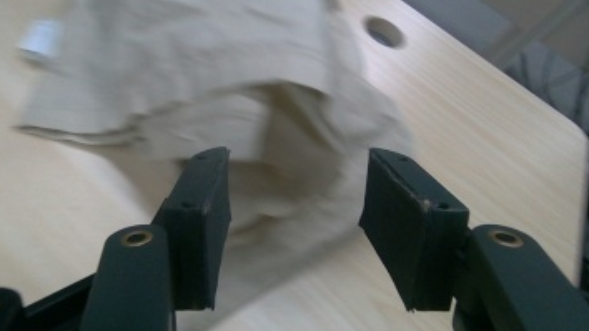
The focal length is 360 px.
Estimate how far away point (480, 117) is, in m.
0.362
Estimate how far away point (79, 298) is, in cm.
6.3
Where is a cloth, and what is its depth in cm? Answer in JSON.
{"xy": [207, 62], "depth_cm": 16.9}
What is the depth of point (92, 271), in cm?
18.8
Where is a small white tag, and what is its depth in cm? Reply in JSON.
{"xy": [40, 40], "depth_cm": 25.7}
